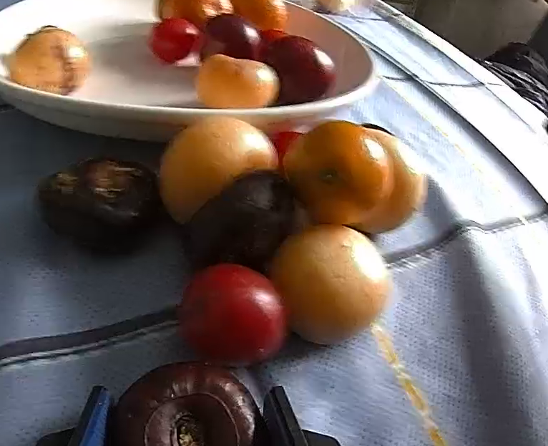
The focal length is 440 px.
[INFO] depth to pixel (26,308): 13.2 cm
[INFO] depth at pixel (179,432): 9.8 cm
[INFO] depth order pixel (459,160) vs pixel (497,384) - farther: Pixel (459,160)
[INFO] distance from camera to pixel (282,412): 10.3 cm
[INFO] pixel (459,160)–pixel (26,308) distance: 26.9 cm
